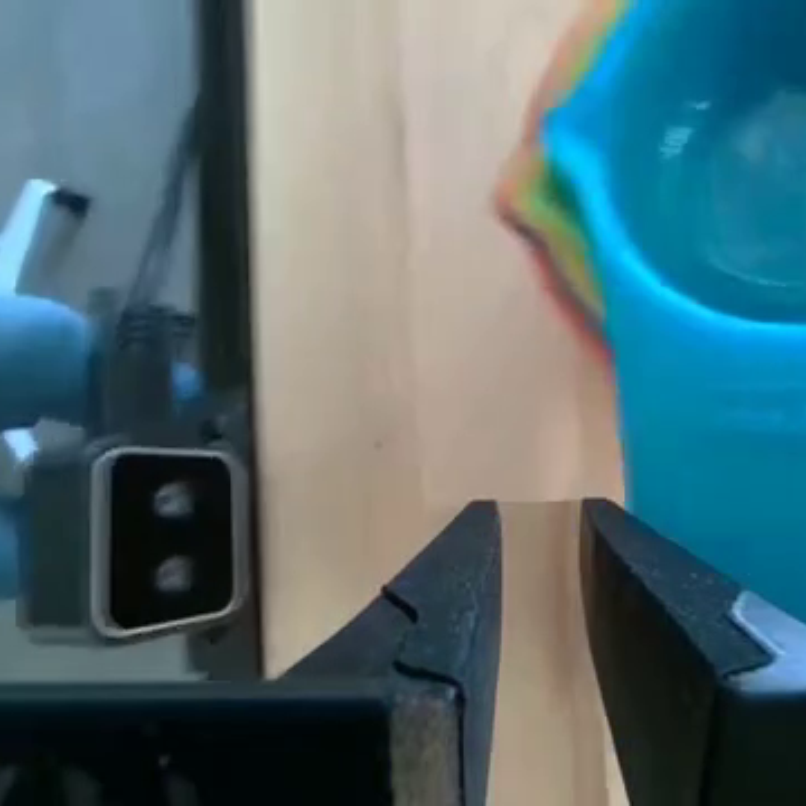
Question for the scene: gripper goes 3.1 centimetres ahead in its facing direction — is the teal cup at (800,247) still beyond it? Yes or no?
No

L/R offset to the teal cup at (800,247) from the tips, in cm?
Right by 4.0 centimetres

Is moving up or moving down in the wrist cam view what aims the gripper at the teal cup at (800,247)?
Up

